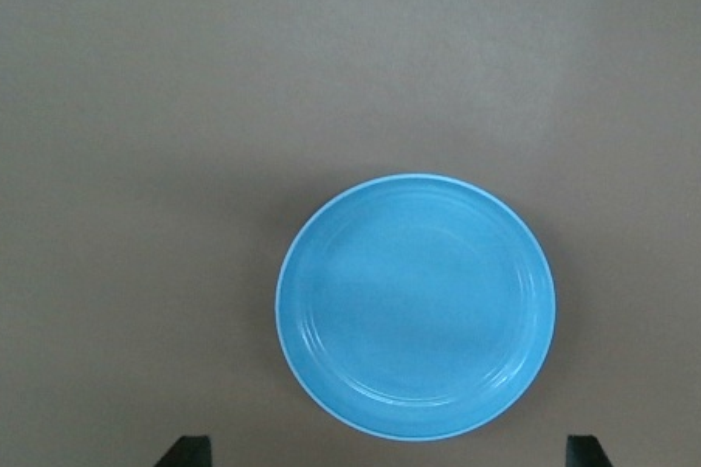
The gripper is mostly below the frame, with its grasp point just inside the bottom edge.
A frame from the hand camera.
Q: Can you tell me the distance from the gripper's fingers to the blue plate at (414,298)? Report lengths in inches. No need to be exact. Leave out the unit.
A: 11
